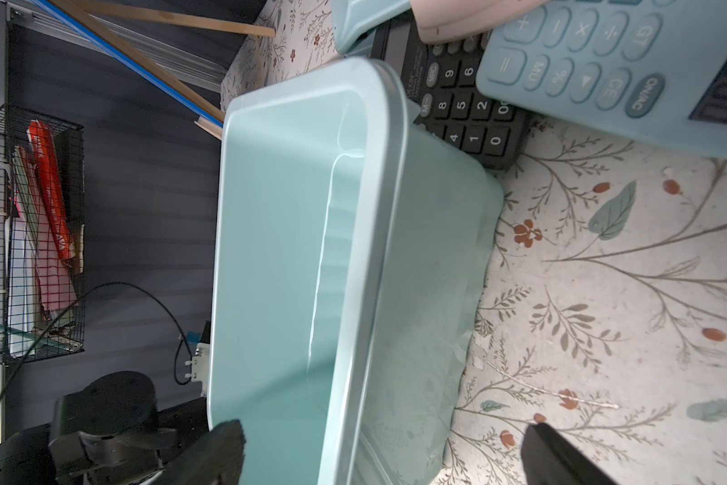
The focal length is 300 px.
If we keep only the pixel columns to the right of the blue calculator at (689,75)'s center, is the black calculator at (481,124)'s center kept? Return JSON. -> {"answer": "no"}
Suppose I flip the picture like a mirror. Where does the black calculator at (481,124) land relative to the blue calculator at (689,75): left or right? Return JSON. -> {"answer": "right"}
Does reaching the black calculator at (481,124) with the camera take a longer move than reaching the blue calculator at (689,75)? Return JSON. -> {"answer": "yes"}
